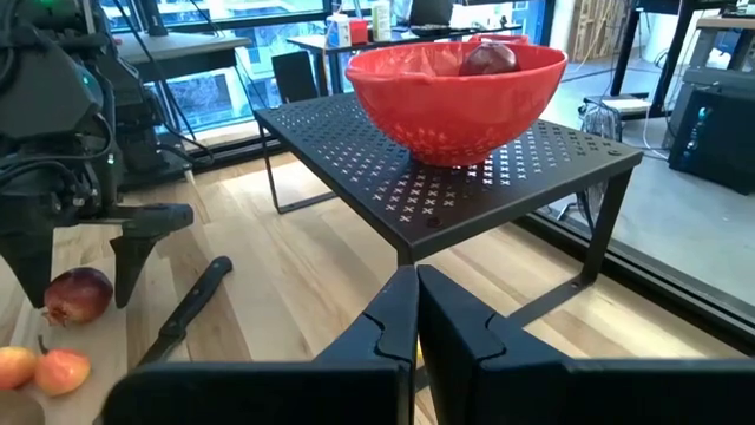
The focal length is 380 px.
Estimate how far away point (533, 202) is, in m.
0.243
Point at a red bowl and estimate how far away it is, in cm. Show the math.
Location: (452, 116)
Opposite edges: (361, 104), (546, 104)
Span in the image = 546 − 361 = 185 px
Physical span ≈ 11.6 cm
Distance = focal length × physical span ÷ span in the image = 380 × 11.6 ÷ 185 = 23.8 cm
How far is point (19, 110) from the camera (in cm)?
25.0
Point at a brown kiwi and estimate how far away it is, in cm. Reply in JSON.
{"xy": [21, 403], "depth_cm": 25.9}
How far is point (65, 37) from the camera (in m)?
0.301
